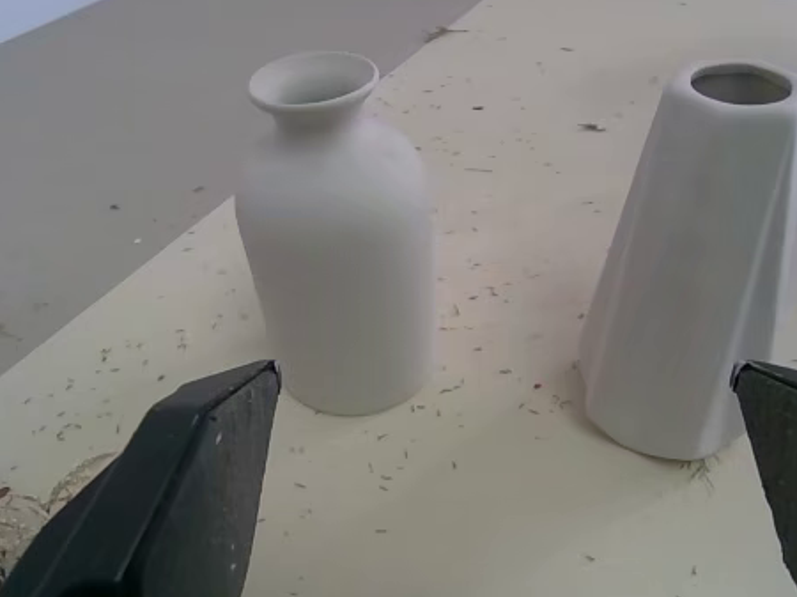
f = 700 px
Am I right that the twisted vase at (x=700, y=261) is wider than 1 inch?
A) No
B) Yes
B
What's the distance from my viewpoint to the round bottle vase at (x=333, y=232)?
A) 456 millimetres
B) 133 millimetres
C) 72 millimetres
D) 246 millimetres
D
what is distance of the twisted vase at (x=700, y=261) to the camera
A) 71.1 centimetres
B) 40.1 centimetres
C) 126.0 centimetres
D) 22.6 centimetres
D
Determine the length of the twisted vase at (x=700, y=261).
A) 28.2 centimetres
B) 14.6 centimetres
B
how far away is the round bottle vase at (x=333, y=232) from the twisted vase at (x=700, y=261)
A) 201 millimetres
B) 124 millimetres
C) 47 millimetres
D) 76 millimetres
B
